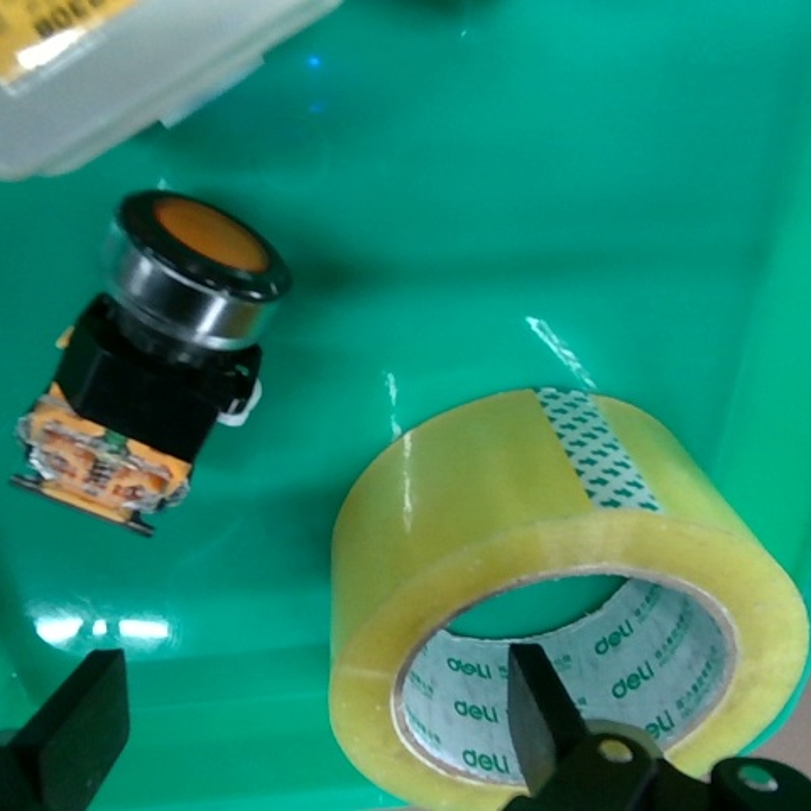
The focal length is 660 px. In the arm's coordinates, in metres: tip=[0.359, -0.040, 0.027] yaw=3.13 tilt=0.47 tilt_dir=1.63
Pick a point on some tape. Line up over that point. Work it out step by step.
Tape: pixel (568, 568)
Spot straight below the gripper: (322, 566)
Offset right in the image ≈ 0.054 m
Offset up in the image ≈ 0.042 m
Image right, in the arm's axes = (cos(yaw), sin(yaw)) = (cos(3.13), sin(3.13)) = (-1.000, 0.012)
Image up, in the arm's axes = (-sin(yaw), cos(yaw)) = (-0.012, -1.000)
Move = offset right · image right + offset up · image up = 0.054 · (-1.000, 0.012) + 0.042 · (-0.012, -1.000) = (-0.055, -0.041) m
Target = tip + move = (0.359, -0.040) + (-0.055, -0.041) = (0.304, -0.081) m
Distance to move = √((-0.055)² + (-0.041)²) = 0.069 m
Lined up before the move (within 0.02 m)? 0.069 ≥ 0.02, so no
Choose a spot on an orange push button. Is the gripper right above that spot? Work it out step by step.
Orange push button: pixel (191, 271)
Spot straight below the gripper: (322, 566)
Offset right in the image ≈ -0.016 m
Offset up in the image ≈ 0.101 m
Image right, in the arm's axes = (cos(yaw), sin(yaw)) = (cos(3.13), sin(3.13)) = (-1.000, 0.012)
Image up, in the arm's axes = (-sin(yaw), cos(yaw)) = (-0.012, -1.000)
Move = offset right · image right + offset up · image up = -0.016 · (-1.000, 0.012) + 0.101 · (-0.012, -1.000) = (0.015, -0.101) m
Target = tip + move = (0.359, -0.040) + (0.015, -0.101) = (0.374, -0.141) m
Distance to move = √(0.015² + (-0.101)²) = 0.102 m
Lined up (within 0.02 m)? 0.102 ≥ 0.02, so no
